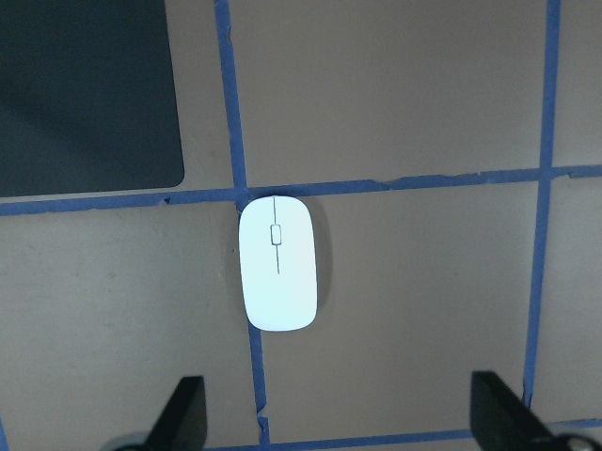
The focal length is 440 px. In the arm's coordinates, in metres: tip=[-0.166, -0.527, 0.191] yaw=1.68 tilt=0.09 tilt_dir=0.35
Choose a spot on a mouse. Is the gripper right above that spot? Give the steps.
Mouse: pixel (277, 248)
Going straight down, the gripper lands at: (312, 249)
Gap right in the image ≈ -0.028 m
Gap up in the image ≈ 0.002 m
Image right, in the arm's axes = (cos(yaw), sin(yaw)) = (cos(1.68), sin(1.68)) = (-0.109, 0.994)
Image up, in the arm's axes = (-sin(yaw), cos(yaw)) = (-0.994, -0.109)
Move = gap right · image right + gap up · image up = -0.028 · (-0.109, 0.994) + 0.002 · (-0.994, -0.109) = (0.001, -0.028) m
Goal = tip + move = (-0.166, -0.527) + (0.001, -0.028) = (-0.165, -0.555) m
Distance to move = √(0.001² + (-0.028)²) = 0.028 m
Lined up (within 0.02 m)? 0.028 ≥ 0.02, so no
